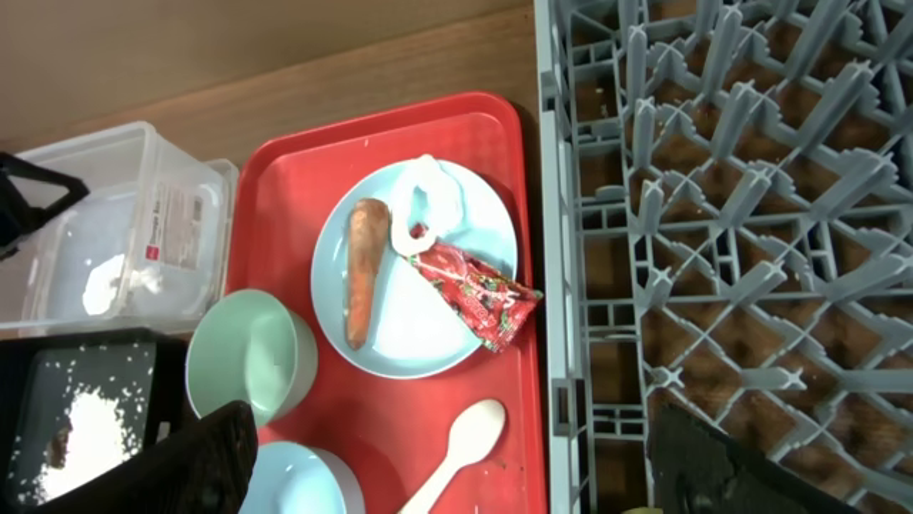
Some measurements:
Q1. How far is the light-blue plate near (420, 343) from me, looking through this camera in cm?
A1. Somewhere near 37.8 cm.

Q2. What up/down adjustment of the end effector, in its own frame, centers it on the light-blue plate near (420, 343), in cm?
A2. Go 15.1 cm down.

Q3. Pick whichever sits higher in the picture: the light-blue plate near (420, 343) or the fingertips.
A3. The light-blue plate near (420, 343) is higher in the picture.

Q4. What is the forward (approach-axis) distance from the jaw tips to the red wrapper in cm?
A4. 22.3 cm from the fingertips.

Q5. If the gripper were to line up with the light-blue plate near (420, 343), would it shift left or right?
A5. Should be left.

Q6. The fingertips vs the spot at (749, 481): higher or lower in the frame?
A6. The fingertips are higher in the frame.

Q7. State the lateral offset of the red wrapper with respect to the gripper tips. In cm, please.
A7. 2.8 cm to the right or so.

